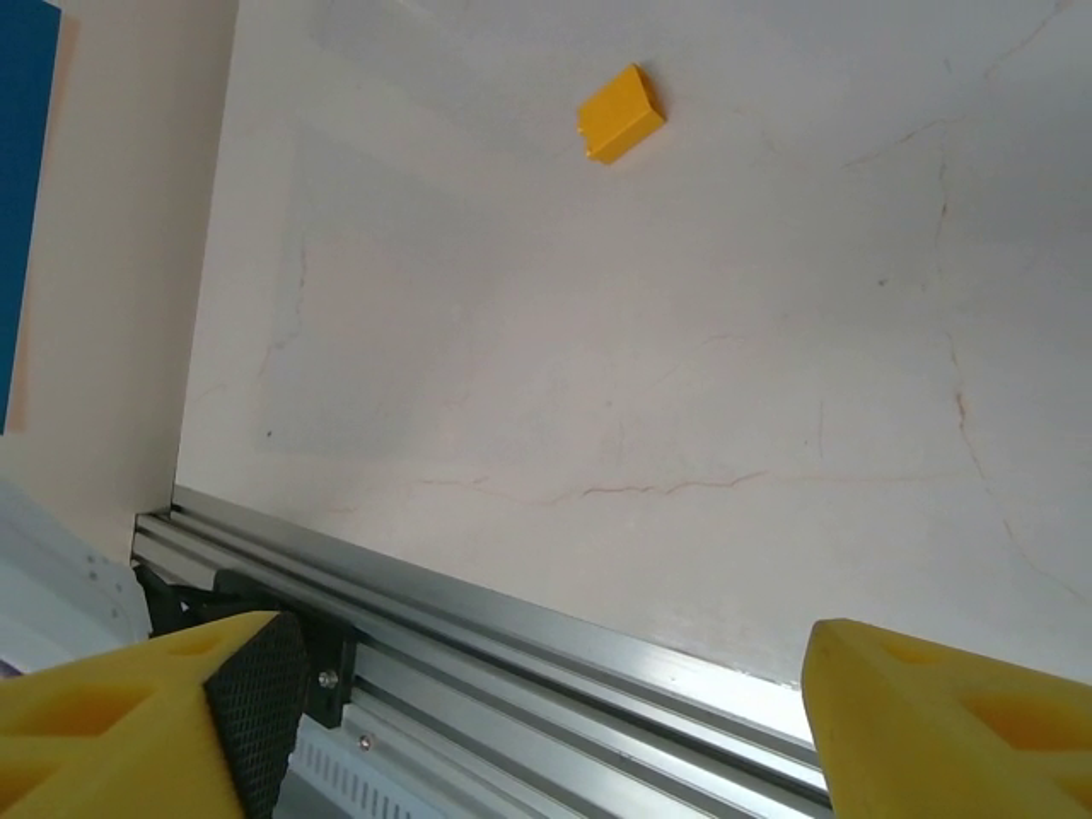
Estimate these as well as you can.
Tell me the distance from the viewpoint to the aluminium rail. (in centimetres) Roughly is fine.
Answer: That's 35 cm.
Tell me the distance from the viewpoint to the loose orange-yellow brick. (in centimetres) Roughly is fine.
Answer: That's 34 cm.
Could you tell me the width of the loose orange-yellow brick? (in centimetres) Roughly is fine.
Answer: 4 cm, roughly.
